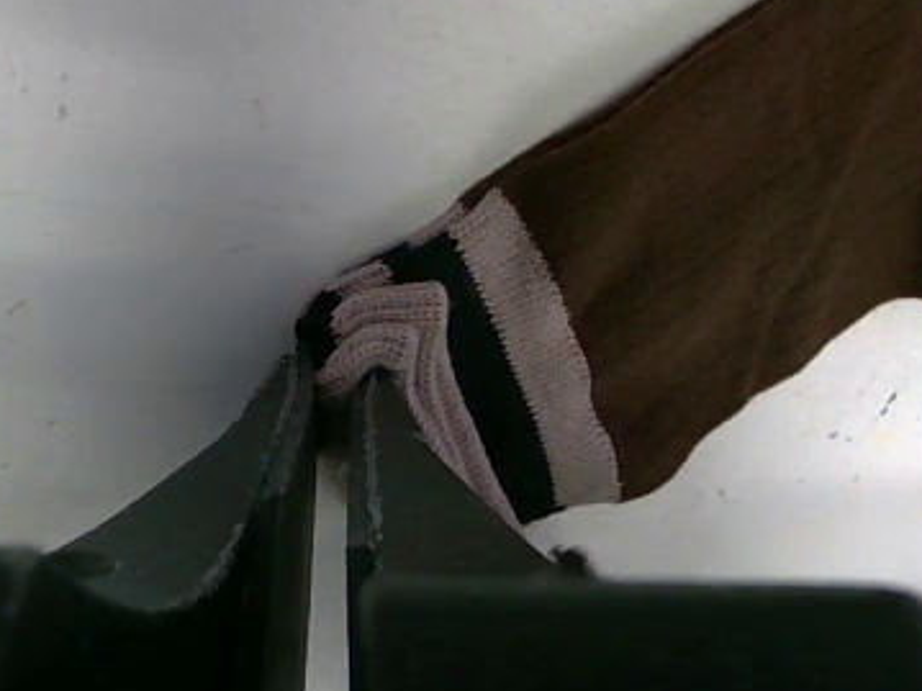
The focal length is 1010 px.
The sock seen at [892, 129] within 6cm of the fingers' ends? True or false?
False
